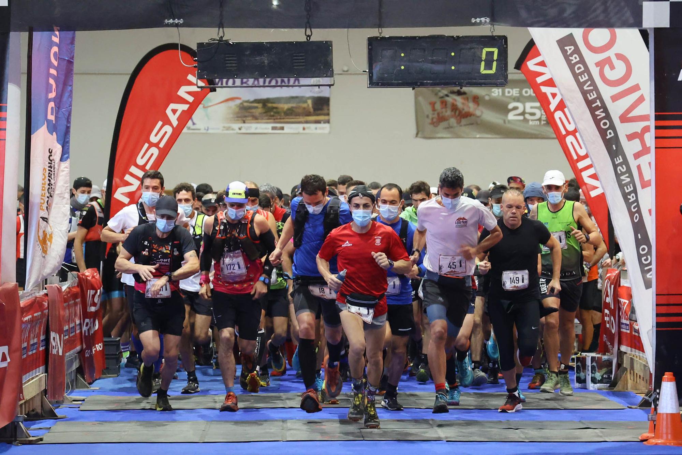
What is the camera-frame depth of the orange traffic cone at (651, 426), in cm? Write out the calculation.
Edge pixels: (654, 407), (640, 441)
Actual size across the view ~ 30.6 cm
Apparent size = sqrt((654 - 640)**2 + (441 - 407)**2) = 37 px
Focal length ~ 1550 px
Distance = focal length * actual size / apparent size = 1550 * 30.6 / 37 = 1281.9 cm
